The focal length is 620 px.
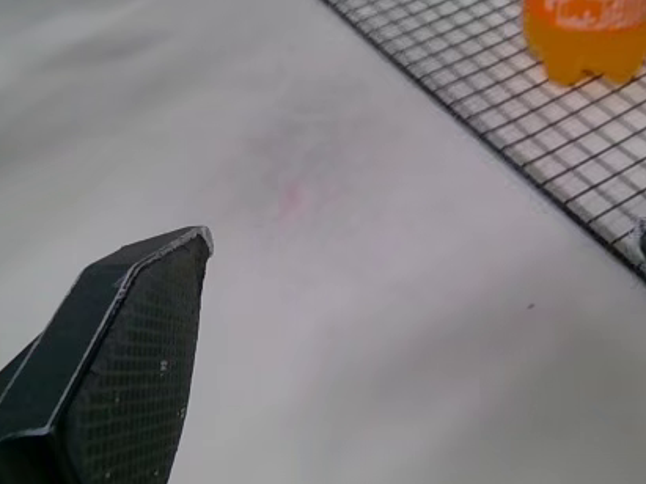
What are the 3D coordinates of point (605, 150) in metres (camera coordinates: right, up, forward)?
(0.120, 0.039, 0.252)

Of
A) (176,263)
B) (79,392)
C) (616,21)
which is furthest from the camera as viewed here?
(616,21)

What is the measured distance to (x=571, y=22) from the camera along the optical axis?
23.9 centimetres

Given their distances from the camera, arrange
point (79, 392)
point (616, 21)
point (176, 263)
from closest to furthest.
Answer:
1. point (79, 392)
2. point (176, 263)
3. point (616, 21)

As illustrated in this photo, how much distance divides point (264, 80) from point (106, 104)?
0.087 meters

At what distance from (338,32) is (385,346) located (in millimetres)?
196

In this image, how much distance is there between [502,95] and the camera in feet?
0.935

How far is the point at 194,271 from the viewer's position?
97 millimetres

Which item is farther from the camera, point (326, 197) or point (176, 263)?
point (326, 197)

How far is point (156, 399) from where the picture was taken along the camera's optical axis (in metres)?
0.078

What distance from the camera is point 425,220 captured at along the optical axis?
0.827 feet

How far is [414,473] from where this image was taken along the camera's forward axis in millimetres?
187

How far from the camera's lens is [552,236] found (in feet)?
0.766

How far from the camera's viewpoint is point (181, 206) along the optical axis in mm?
284

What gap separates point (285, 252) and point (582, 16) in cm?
15.2

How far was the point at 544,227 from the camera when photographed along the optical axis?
23.7cm

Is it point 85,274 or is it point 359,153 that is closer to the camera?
point 85,274

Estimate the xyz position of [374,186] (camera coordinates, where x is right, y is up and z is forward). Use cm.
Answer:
(2.3, 2.4, 26.9)

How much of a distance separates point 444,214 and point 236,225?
8.9 centimetres

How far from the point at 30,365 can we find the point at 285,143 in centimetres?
23.9

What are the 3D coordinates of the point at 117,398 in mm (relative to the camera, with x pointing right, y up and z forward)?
(-22, -17, 69)

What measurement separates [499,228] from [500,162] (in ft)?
0.119

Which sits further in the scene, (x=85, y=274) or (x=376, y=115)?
(x=376, y=115)
